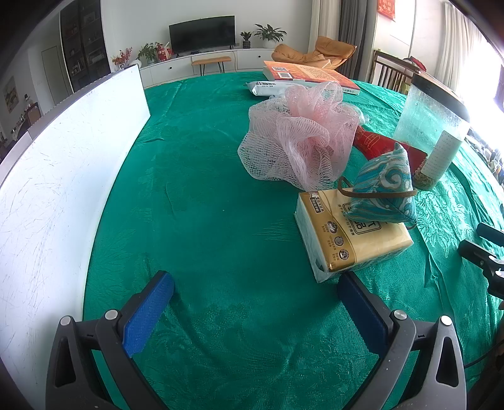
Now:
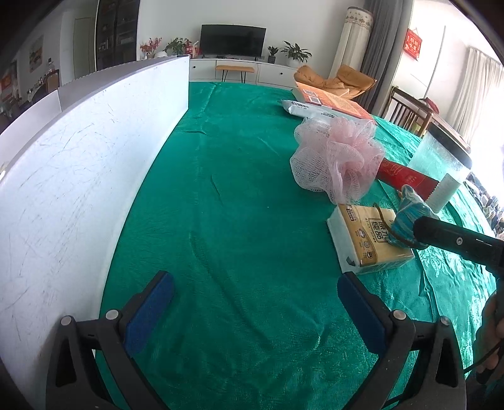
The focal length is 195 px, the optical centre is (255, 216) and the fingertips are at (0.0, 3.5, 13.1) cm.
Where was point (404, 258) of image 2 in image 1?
[399, 247]
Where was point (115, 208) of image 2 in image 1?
[78, 243]
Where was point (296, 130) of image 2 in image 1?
[250, 112]
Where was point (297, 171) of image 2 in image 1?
[247, 161]
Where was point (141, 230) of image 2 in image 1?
[104, 258]
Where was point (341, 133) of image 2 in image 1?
[295, 104]
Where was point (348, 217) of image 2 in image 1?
[313, 208]
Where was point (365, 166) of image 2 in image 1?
[334, 138]
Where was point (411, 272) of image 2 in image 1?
[413, 259]
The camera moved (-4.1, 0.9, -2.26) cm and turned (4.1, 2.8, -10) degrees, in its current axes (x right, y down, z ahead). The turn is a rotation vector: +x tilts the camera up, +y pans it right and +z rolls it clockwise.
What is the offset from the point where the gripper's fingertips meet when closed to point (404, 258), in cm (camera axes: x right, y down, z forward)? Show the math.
In image 1: (399, 247)
Lens distortion: significant, but it mostly cancels in the depth
Without the rotation = (399, 247) rotated by (-4.1, -2.8, 10) degrees = (379, 284)
Shift in y = 284 - 258 = 26 px
Pixels from centre = 284 - 216 = 68 px
Depth = (focal length * move down - pixels from centre * move ahead) / shift = (195 * 0.9 - 68 * (-2.26)) / 26 = (175.5 - (-153.68)) / 26 = 329.18 / 26 = 12.7 cm
Right of the camera ~ 12.8 cm
Down from the camera ~ 3.6 cm
From the fingertips = (right, down, depth) - fingertips = (12.8, 3.6, 12.7) - (0.0, 3.5, 13.1) = (12.8, 0.1, -0.4) cm
Between the fingers? no
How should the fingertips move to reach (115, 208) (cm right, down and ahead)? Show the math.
In image 1: (78, 243)
Lens distortion: too large to triangulate
Estimated depth ~ 11.7 cm
Right of the camera ~ -10.3 cm
Down from the camera ~ -0.6 cm
From the fingertips = (right, down, depth) - fingertips = (-10.3, -0.6, 11.7) - (0.0, 3.5, 13.1) = (-10.3, -4.1, -1.4) cm
Between the fingers? no
